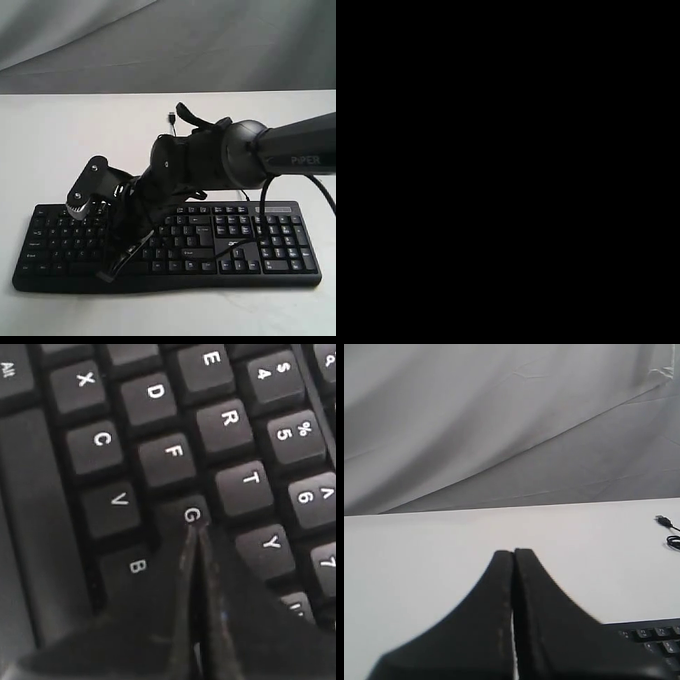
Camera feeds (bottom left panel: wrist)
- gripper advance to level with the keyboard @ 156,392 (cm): 3.0
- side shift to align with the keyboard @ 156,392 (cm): 1.2 to the left
